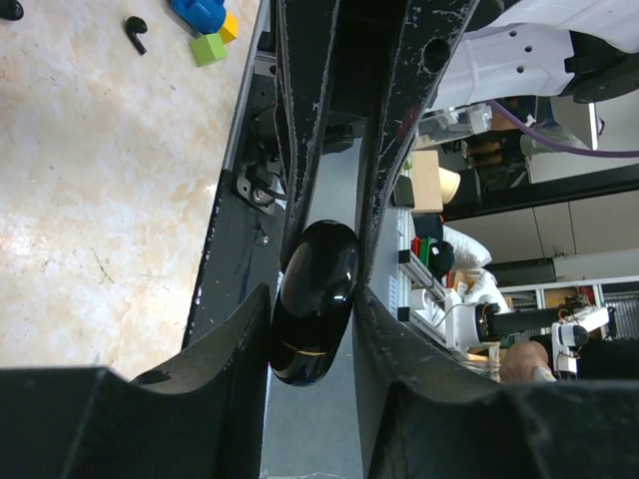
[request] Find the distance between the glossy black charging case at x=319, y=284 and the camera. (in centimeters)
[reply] 12.5 centimeters
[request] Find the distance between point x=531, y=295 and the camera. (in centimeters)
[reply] 379.0 centimeters
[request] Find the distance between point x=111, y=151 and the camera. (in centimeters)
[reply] 35.0 centimeters
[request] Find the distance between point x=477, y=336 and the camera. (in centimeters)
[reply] 102.7 centimeters
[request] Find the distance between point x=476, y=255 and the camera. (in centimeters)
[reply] 349.5 centimeters
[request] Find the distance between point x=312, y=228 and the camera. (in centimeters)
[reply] 14.2 centimeters
